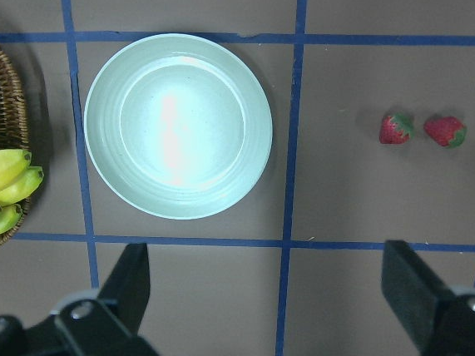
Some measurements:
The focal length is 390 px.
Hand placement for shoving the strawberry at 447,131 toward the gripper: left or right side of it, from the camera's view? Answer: right
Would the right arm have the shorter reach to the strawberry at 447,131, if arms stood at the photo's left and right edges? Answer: yes
